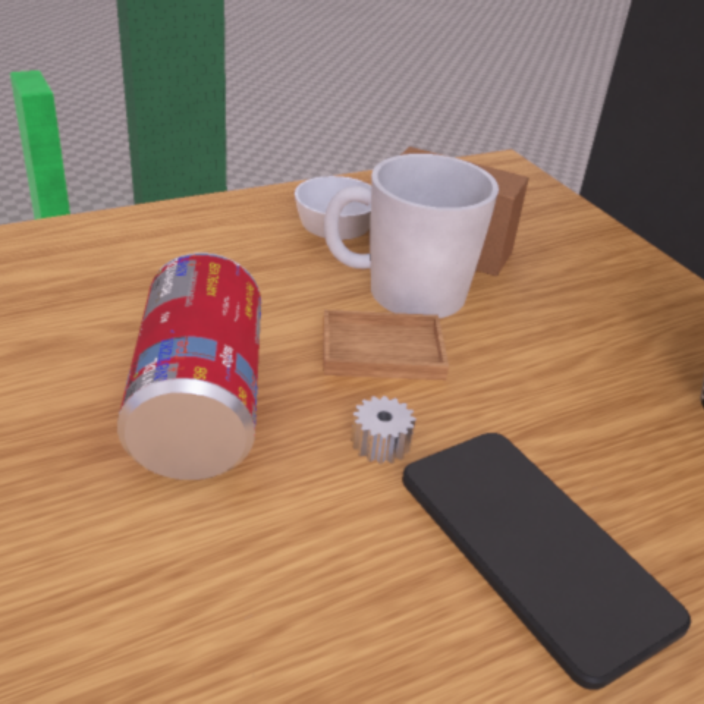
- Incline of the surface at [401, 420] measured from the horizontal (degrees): 0 deg
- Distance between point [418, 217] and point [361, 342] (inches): 3.4 inches
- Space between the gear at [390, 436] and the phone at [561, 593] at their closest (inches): 0.4 inches
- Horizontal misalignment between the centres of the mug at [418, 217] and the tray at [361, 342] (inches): 3.0 inches
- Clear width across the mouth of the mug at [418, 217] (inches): 2.9 inches
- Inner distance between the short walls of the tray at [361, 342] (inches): 2.7 inches
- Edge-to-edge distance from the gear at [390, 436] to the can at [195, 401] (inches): 2.1 inches
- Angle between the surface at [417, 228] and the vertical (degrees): 4 deg
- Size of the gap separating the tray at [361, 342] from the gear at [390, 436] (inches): 1.6 inches
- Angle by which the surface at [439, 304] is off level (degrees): 84 deg
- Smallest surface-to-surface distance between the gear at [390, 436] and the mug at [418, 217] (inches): 4.2 inches
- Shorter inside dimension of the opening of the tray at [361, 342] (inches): 1.9 inches
